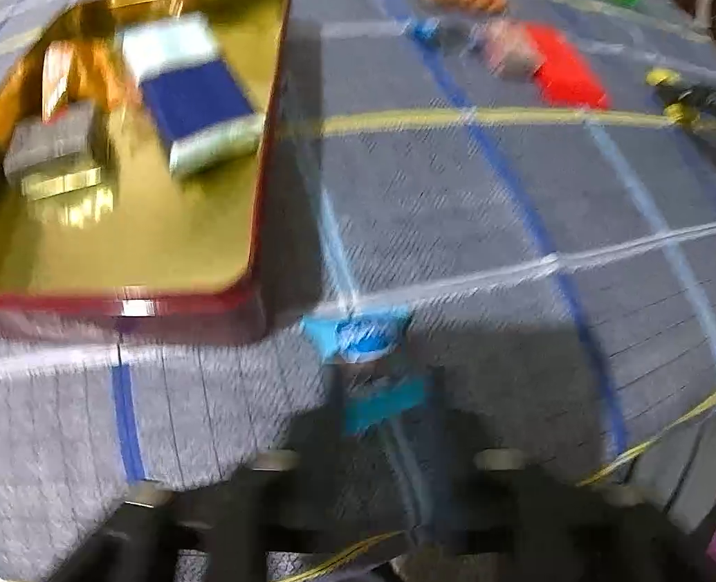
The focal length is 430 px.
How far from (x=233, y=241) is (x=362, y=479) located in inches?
4.67

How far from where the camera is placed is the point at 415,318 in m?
0.184

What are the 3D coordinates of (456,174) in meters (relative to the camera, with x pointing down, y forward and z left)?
(-0.064, 0.222, -0.054)

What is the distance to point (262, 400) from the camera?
0.163m

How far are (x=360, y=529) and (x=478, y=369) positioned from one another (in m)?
0.083

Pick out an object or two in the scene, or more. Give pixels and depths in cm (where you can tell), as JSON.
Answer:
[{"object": "blue-and-white box", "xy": [194, 91], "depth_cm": 19.7}, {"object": "grey packet", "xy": [52, 142], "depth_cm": 17.5}, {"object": "small blue-wrapped candy", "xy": [366, 353]}]

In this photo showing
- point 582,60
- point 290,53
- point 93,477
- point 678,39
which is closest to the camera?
point 93,477

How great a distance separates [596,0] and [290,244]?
53.0 cm

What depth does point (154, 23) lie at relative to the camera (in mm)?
243

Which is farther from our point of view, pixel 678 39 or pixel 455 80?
pixel 678 39

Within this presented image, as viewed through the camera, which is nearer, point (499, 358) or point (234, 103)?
point (499, 358)

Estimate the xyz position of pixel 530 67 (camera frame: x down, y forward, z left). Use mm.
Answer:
(-160, 257, -123)

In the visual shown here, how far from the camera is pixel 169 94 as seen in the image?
19.3cm

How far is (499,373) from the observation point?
0.578ft

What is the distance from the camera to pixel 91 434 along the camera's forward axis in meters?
0.147

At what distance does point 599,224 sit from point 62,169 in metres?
0.304

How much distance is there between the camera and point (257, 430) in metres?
0.158

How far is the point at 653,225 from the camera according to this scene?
225 mm
